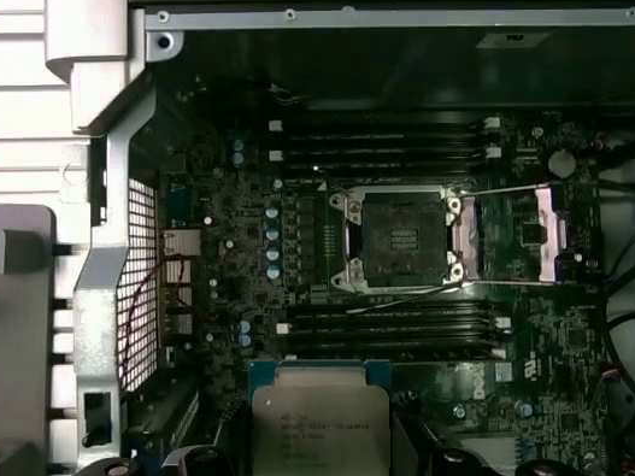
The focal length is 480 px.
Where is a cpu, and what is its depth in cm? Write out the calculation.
Pixel: (319, 445)
Opposite edges: (252, 436), (389, 436)
Apparent size = 389 - 252 = 137 px
Physical size ≈ 4.2 cm
Depth = focal length * physical size / apparent size = 480 * 4.2 / 137 = 14.7 cm
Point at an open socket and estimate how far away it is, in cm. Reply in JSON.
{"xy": [401, 240], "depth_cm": 33.4}
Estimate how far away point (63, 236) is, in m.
0.349
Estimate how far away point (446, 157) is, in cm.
33.5
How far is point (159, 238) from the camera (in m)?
0.301
